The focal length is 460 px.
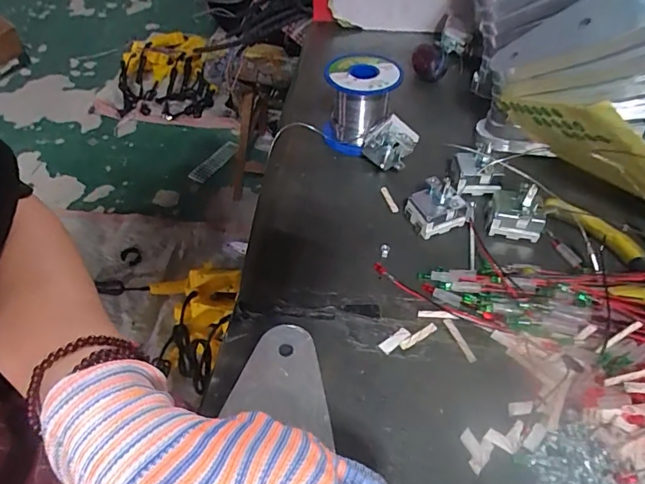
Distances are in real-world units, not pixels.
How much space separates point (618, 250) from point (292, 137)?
28.0 cm

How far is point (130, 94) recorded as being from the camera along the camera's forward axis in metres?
1.900

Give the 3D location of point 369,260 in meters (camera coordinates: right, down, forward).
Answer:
(0.034, 0.013, 0.335)

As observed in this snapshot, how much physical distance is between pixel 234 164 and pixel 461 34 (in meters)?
1.108

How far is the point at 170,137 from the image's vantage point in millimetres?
1762

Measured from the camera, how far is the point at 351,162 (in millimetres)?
413

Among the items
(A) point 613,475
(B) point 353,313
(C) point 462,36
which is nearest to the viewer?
(A) point 613,475

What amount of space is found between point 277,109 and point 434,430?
1592mm

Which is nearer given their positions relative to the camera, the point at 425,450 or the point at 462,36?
the point at 425,450

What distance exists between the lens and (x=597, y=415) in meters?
0.252

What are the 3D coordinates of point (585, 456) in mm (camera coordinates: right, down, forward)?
(137, 112, 241)

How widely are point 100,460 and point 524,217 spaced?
0.302 meters

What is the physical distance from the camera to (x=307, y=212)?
37.0cm

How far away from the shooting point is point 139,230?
4.500 feet

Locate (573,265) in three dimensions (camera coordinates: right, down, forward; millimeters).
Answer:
(182, 17, 335)

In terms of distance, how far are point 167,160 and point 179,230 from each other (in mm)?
412

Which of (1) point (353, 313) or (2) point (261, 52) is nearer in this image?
(1) point (353, 313)

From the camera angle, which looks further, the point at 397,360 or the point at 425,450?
the point at 397,360

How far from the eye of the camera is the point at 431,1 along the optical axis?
604mm

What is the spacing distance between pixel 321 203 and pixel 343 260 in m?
0.063

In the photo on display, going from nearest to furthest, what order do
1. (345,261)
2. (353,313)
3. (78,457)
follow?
(78,457)
(353,313)
(345,261)

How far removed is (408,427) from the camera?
0.840ft

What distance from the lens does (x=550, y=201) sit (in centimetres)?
35.4
